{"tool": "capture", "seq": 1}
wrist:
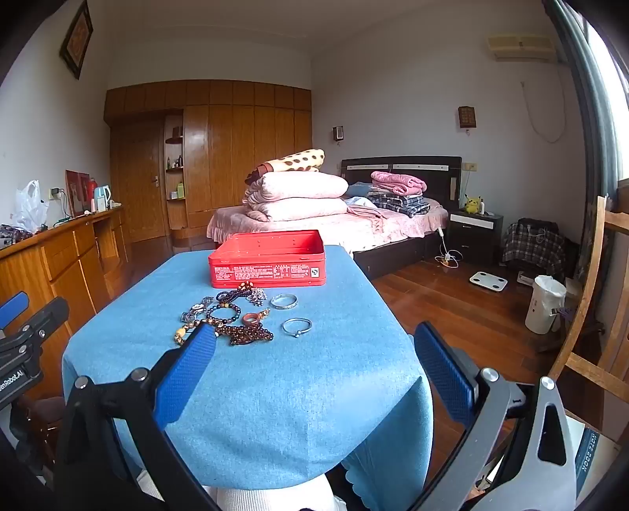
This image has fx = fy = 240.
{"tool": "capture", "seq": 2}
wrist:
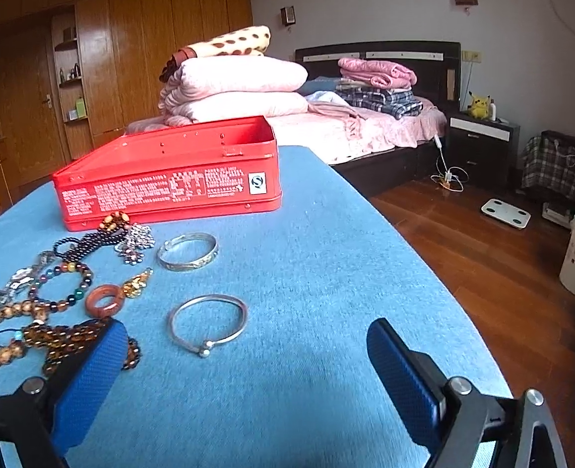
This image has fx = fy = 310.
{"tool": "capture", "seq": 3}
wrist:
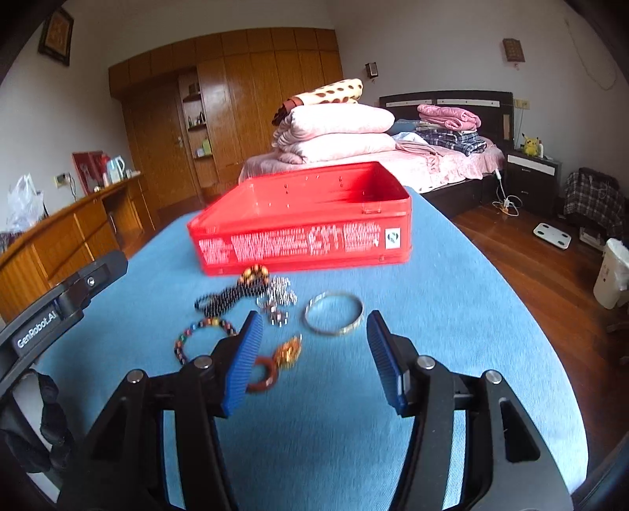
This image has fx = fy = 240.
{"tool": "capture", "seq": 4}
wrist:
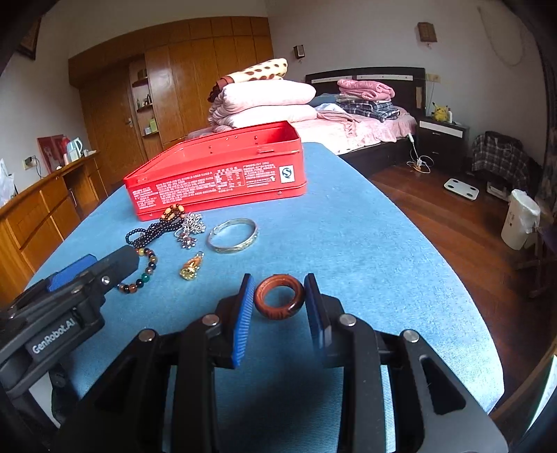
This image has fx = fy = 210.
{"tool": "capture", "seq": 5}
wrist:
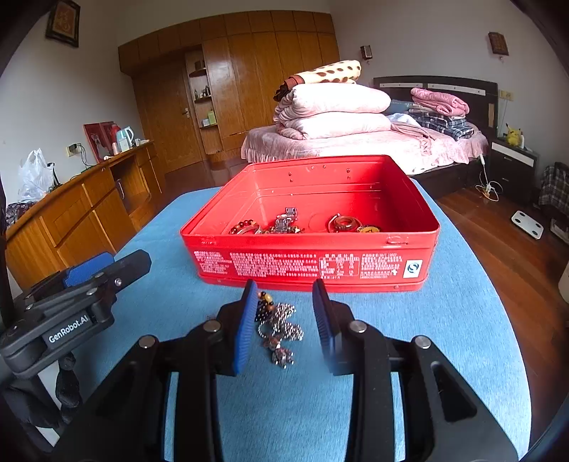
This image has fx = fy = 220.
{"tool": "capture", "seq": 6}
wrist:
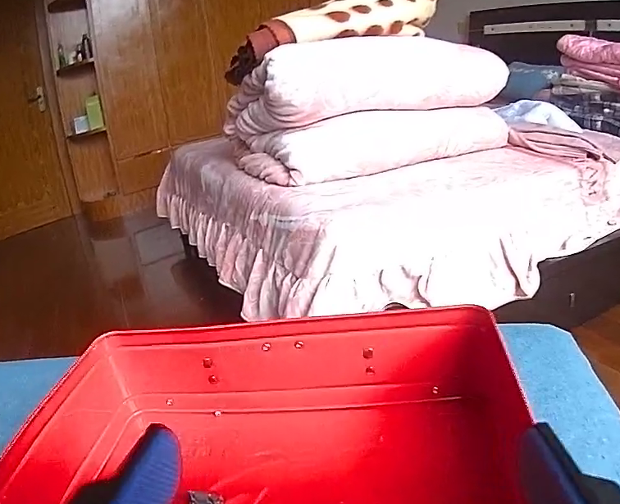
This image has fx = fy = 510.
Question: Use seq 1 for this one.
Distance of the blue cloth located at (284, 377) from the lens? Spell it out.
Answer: Twenty-five centimetres.

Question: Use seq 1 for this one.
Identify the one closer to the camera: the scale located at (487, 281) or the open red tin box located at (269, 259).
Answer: The open red tin box.

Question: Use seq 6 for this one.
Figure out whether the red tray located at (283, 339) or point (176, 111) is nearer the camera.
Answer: The red tray located at (283, 339).

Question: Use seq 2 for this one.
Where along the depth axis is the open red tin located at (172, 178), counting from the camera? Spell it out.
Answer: Twenty-seven centimetres.

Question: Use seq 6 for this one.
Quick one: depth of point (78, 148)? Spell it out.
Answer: Three hundred twenty-four centimetres.

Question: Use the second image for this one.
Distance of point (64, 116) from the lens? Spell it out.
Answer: Two hundred sixty-five centimetres.

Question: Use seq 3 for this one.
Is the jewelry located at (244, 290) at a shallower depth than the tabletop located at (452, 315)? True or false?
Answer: False.

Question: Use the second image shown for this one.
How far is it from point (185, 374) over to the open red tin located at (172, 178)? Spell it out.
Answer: Nineteen centimetres.

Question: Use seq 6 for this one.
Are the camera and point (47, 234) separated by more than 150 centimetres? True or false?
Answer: True.

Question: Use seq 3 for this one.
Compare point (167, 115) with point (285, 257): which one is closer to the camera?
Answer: Point (285, 257).

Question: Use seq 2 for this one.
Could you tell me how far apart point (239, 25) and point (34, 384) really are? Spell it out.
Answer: Four hundred thirty-six centimetres.

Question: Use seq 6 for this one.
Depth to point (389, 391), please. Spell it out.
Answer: Thirty centimetres.

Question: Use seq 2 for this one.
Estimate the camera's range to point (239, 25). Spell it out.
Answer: Three hundred thirty-three centimetres.

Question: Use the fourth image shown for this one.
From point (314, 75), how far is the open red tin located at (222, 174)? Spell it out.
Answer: Three hundred thirty-six centimetres.

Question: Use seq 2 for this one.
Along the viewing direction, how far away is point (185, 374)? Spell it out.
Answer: Thirteen centimetres.

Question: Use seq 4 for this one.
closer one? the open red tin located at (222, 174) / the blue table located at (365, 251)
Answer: The blue table.

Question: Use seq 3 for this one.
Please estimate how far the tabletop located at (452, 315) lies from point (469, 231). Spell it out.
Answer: One hundred forty-two centimetres.

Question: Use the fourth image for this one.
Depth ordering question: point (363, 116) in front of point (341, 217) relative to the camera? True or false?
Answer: False.

